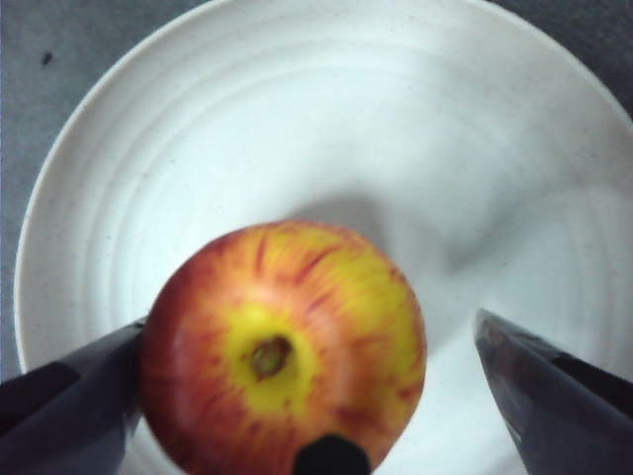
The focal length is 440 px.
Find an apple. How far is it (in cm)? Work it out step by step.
Position in the image: (281, 347)
Edge pixels: (139, 347), (425, 347)
Span in the image = 425 - 139 = 286 px
True span ≈ 6.4 cm
Depth = focal length · true span / span in the image = 440 · 6.4 / 286 = 9.8 cm
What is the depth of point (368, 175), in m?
0.15
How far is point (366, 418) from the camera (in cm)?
9.1
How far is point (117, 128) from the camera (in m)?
0.14
